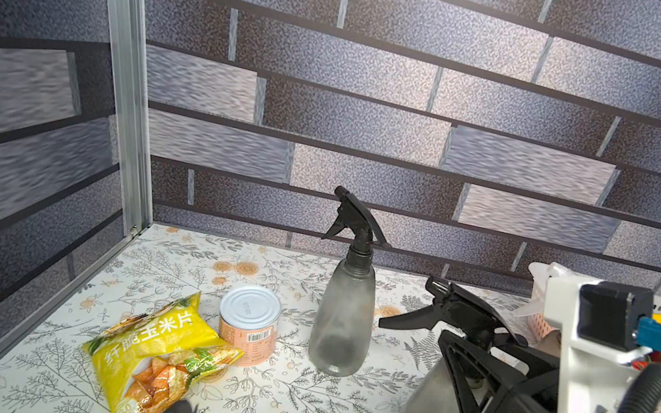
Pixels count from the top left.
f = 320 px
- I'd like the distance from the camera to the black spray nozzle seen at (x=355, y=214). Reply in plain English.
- Measured from the camera, the black spray nozzle seen at (x=355, y=214) is 14.4 inches away.
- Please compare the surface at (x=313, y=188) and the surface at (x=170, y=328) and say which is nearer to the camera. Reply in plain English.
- From the camera's viewpoint, the closer of the surface at (x=313, y=188) and the surface at (x=170, y=328) is the surface at (x=170, y=328).
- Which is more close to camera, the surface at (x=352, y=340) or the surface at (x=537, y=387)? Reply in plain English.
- For the surface at (x=352, y=340) versus the surface at (x=537, y=387), closer to the camera is the surface at (x=537, y=387).
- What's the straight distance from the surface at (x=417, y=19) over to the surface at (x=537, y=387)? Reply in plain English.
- The segment joining the surface at (x=417, y=19) and the surface at (x=537, y=387) has a length of 20.8 inches.
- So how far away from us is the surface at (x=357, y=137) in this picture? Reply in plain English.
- The distance from the camera to the surface at (x=357, y=137) comes out to 24.2 inches.
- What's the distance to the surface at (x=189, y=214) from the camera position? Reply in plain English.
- The distance from the camera to the surface at (x=189, y=214) is 26.7 inches.
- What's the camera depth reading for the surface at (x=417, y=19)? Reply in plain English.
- The surface at (x=417, y=19) has a depth from the camera of 21.4 inches.
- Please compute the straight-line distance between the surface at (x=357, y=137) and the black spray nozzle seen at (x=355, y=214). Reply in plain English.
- Measured in 3D, the distance from the surface at (x=357, y=137) to the black spray nozzle seen at (x=355, y=214) is 11.1 inches.
